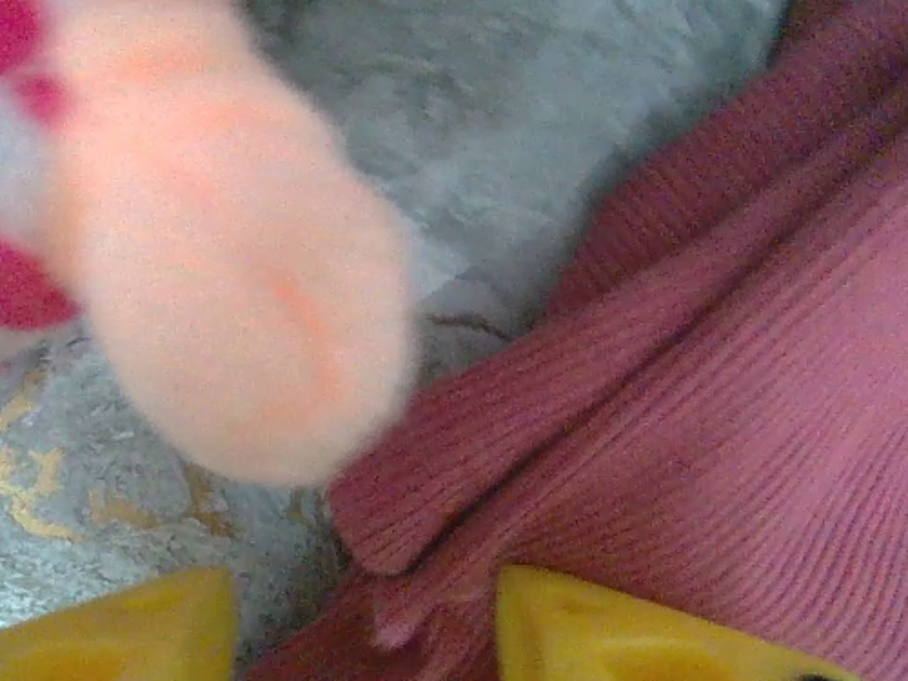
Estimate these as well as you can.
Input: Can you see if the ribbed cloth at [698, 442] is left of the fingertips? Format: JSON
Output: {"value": false}
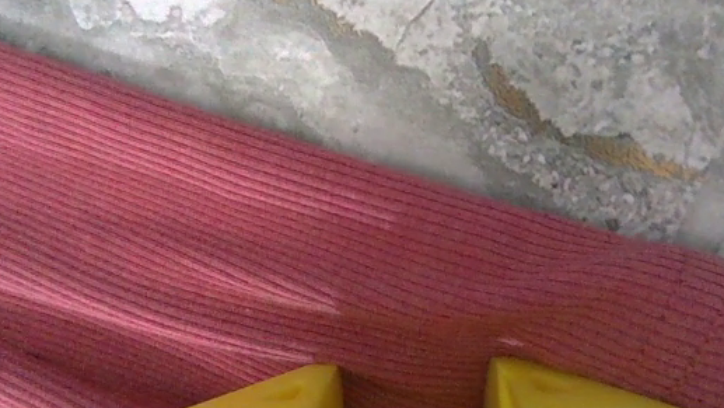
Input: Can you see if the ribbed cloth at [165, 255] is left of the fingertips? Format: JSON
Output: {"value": true}
